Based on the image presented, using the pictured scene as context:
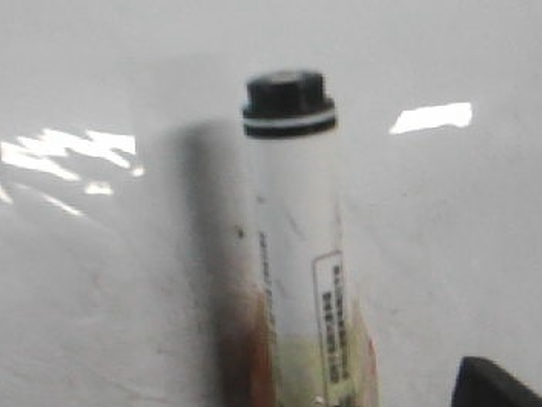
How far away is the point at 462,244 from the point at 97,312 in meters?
0.089

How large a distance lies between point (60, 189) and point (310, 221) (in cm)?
4.3

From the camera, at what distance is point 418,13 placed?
16.0cm

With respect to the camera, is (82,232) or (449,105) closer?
(82,232)

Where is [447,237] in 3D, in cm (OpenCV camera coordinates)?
(4.0, 0.8, 17.7)

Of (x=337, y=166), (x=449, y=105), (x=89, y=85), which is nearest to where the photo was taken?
(x=89, y=85)

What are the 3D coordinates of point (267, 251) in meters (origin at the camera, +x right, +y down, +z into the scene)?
(-0.001, 0.008, 0.130)

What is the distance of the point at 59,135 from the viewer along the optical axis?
0.124 metres

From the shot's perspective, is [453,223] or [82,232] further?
[453,223]

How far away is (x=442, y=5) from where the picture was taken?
16.3 centimetres

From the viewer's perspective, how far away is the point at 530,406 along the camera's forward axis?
0.337ft

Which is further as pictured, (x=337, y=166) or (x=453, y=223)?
(x=453, y=223)

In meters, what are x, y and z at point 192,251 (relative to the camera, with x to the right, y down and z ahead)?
(-0.015, 0.009, 0.142)

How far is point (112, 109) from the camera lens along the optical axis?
0.128 meters

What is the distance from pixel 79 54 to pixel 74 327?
47 millimetres

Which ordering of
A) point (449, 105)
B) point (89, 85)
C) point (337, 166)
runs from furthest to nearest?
point (449, 105) > point (337, 166) > point (89, 85)

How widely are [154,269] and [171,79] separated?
1.37 inches

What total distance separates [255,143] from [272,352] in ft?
0.118

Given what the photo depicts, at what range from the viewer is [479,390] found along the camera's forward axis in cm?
10.8

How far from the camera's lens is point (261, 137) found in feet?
0.415

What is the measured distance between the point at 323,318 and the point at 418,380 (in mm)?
62

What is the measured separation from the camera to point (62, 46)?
12.1 cm

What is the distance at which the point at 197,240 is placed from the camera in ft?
0.465
